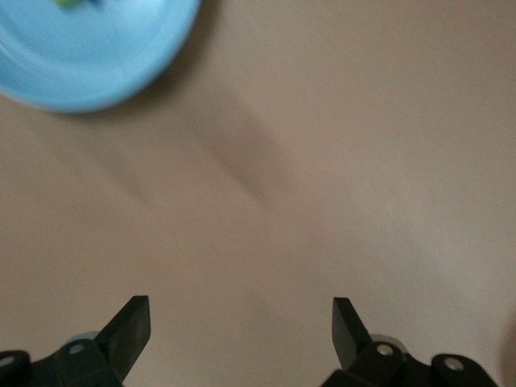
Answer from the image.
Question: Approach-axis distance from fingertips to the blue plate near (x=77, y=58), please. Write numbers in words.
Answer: seven centimetres

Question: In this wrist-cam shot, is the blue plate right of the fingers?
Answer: no

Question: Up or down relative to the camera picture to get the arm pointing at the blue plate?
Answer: up

